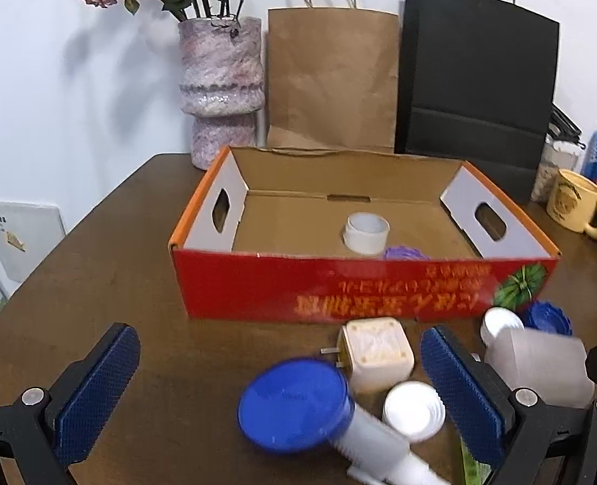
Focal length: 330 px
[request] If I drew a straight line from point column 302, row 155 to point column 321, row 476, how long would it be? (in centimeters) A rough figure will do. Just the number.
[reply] 35
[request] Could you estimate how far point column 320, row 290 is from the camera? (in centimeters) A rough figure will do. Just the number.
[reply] 23
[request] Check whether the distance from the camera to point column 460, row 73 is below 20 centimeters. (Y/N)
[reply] N
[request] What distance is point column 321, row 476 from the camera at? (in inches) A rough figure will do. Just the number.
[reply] 6
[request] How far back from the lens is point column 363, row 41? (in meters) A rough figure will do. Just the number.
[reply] 0.42
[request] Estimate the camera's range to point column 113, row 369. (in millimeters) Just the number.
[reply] 82
